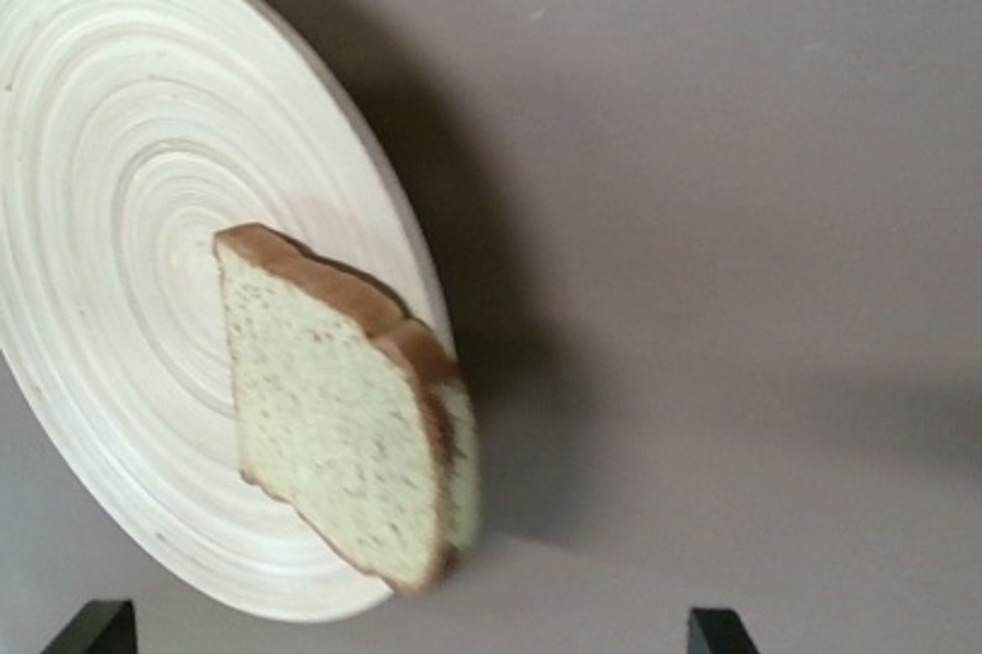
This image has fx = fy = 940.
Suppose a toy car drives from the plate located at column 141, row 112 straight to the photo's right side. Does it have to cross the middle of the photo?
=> yes
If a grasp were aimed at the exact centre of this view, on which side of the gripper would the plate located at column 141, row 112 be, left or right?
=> left
